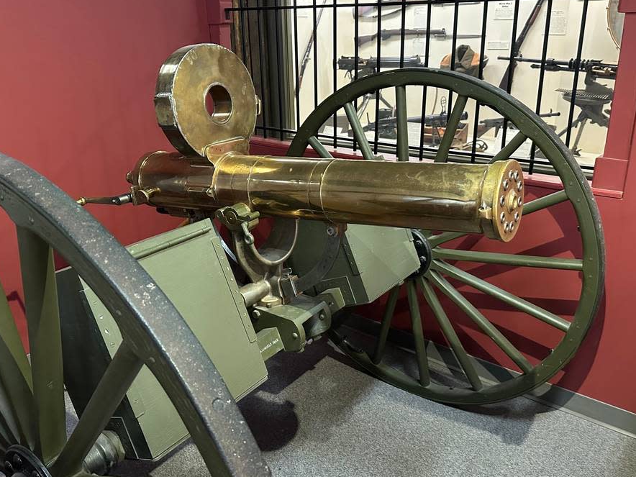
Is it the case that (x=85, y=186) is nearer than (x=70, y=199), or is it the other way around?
(x=70, y=199)

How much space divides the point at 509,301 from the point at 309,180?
40.4 inches

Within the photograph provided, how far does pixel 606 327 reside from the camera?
2173mm

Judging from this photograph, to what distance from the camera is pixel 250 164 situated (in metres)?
1.65

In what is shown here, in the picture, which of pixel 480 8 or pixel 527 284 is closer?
pixel 527 284

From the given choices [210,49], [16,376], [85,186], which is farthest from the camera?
[85,186]

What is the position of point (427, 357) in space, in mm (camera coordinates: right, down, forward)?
(512, 558, 2757)

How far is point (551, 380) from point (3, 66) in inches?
96.9

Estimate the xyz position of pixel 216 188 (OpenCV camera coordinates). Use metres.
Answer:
(-0.29, -0.14, 1.69)

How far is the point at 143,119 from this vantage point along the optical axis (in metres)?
2.71

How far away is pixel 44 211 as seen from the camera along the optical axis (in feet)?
2.45

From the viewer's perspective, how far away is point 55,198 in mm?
769

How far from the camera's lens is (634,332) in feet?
6.94

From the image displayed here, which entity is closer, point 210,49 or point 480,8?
point 210,49

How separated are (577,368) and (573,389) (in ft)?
0.33

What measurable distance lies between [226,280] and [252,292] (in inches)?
8.9

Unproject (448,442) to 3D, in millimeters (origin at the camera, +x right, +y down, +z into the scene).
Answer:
(481, 752, 2177)

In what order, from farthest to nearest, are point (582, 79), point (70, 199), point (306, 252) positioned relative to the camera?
point (582, 79) > point (306, 252) > point (70, 199)

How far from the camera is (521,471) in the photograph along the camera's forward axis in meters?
2.04

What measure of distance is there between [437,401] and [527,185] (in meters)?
0.93

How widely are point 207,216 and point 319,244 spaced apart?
40cm

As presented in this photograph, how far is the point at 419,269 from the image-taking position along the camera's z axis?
2.23 m

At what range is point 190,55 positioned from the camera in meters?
1.62
